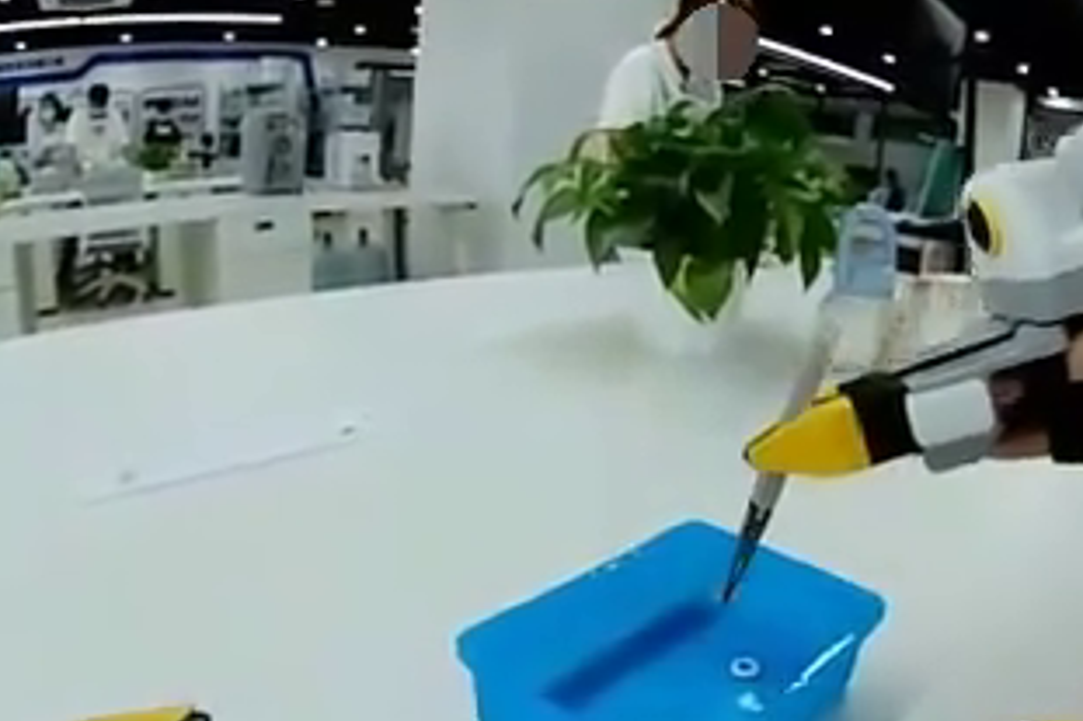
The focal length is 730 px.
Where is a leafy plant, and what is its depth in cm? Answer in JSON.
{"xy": [726, 189], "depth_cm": 74.5}
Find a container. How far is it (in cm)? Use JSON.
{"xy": [645, 694], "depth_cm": 32.5}
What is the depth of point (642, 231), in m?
0.818
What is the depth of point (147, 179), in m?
3.921
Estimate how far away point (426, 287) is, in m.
1.195
